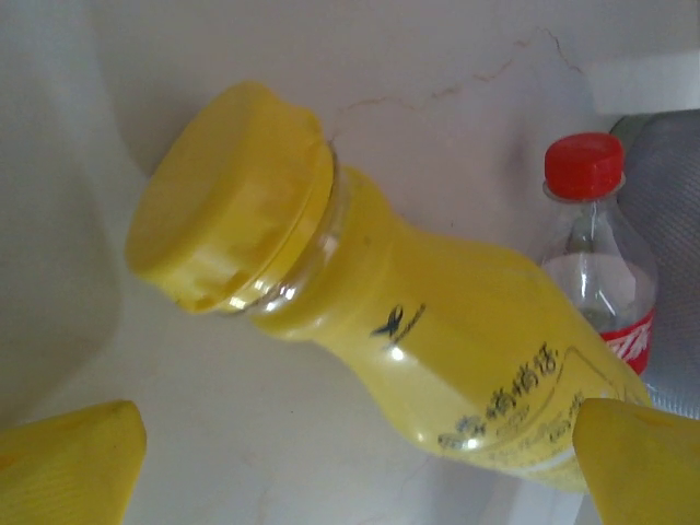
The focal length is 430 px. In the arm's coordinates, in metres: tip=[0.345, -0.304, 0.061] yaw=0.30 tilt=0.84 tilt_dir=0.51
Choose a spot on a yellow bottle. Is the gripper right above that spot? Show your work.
Yellow bottle: pixel (438, 340)
Where the gripper would land: (249, 359)
Gap right in the image ≈ 0.019 m
Gap up in the image ≈ 0.015 m
Image right, in the arm's axes = (cos(yaw), sin(yaw)) = (cos(0.30), sin(0.30)) = (0.955, 0.296)
Image up, in the arm's axes = (-sin(yaw), cos(yaw)) = (-0.296, 0.955)
Move = gap right * image right + gap up * image up = 0.019 * (0.955, 0.296) + 0.015 * (-0.296, 0.955) = (0.014, 0.020) m
Goal = tip + move = (0.345, -0.304) + (0.014, 0.020) = (0.359, -0.284) m
Length of the move = sqrt(0.014^2 + 0.020^2) = 0.024 m
Lined up (within 0.02 m)? 0.024 >= 0.02, so no
